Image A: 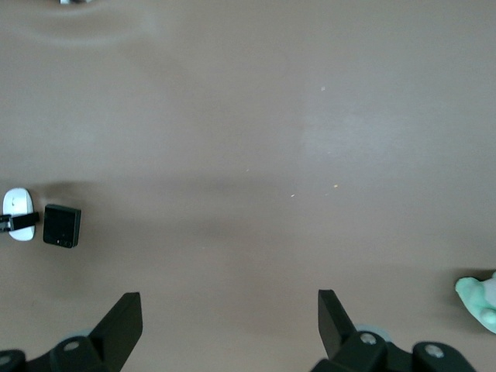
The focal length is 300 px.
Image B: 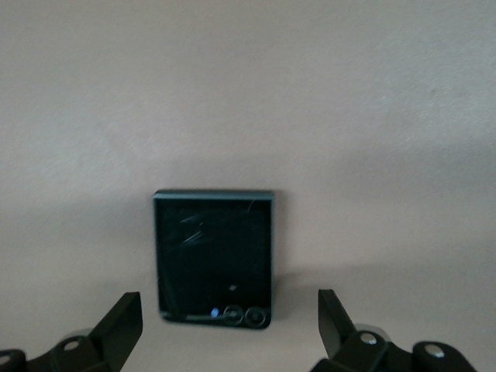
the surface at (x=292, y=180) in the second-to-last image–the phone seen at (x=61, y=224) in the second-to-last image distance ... 19.2 inches
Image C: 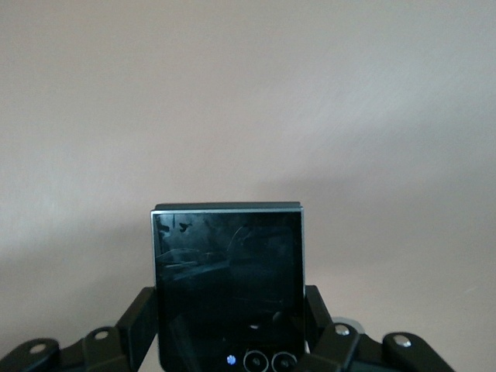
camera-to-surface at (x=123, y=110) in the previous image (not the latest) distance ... 7.3 inches
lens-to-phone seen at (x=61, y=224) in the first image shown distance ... 24.5 inches
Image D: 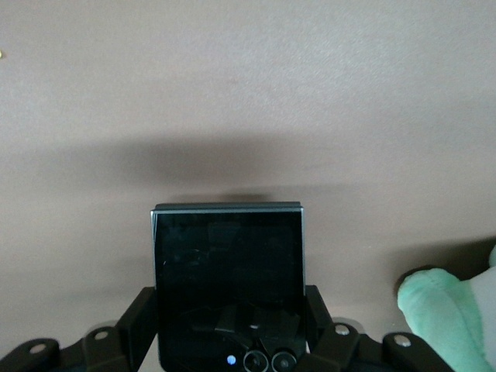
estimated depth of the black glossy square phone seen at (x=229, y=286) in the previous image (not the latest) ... 5.5 inches
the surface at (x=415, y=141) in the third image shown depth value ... 10.5 inches
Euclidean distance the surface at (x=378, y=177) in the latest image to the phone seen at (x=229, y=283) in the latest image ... 4.2 inches
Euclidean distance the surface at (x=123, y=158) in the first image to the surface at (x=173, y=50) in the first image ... 9.1 inches
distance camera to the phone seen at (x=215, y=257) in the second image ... 6.9 inches
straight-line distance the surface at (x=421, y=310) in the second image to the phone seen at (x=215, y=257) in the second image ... 5.0 inches
